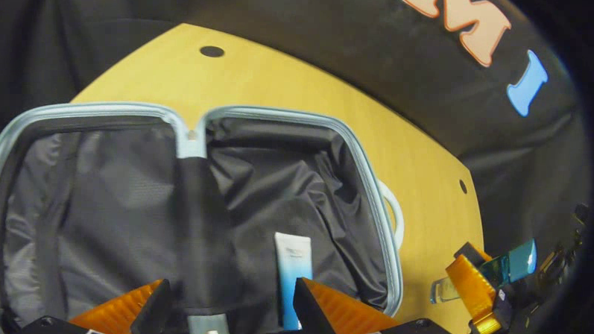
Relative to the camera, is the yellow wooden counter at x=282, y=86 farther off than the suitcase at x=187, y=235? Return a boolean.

True

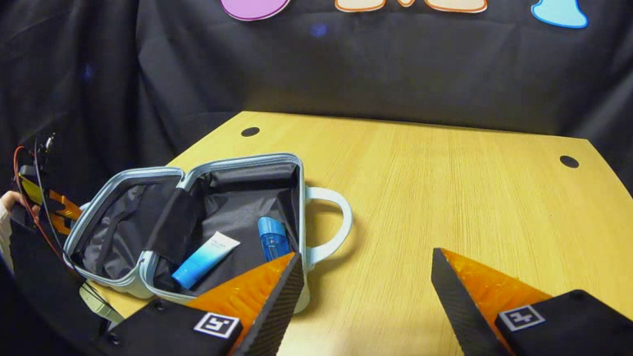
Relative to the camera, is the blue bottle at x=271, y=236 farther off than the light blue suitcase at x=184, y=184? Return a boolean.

False

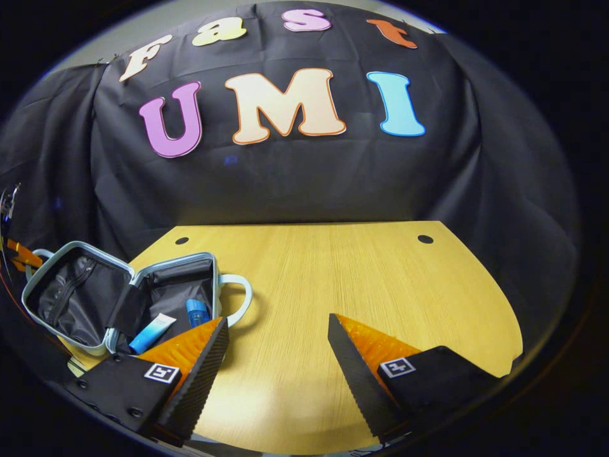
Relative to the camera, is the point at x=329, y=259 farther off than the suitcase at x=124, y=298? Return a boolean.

True

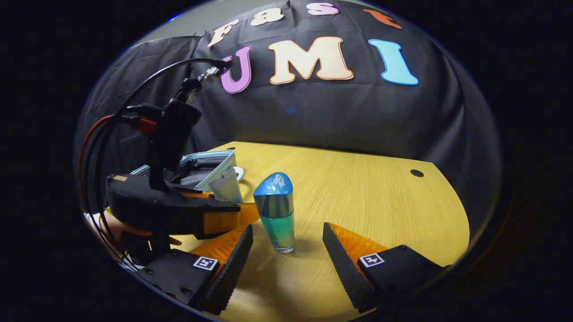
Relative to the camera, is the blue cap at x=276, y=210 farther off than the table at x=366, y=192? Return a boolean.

False

